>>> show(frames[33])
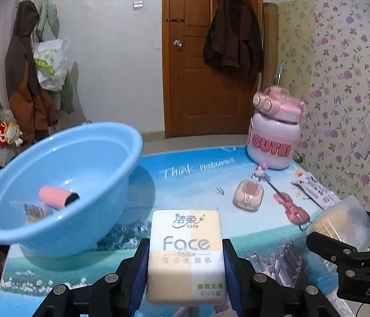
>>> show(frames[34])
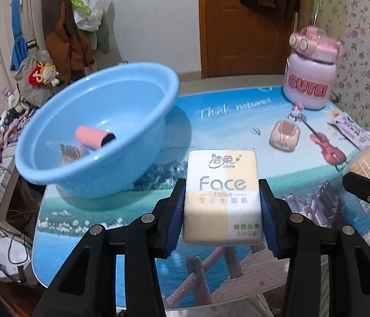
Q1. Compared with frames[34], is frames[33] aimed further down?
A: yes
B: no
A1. B

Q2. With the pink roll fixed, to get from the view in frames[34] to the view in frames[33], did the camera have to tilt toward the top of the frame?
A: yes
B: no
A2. A

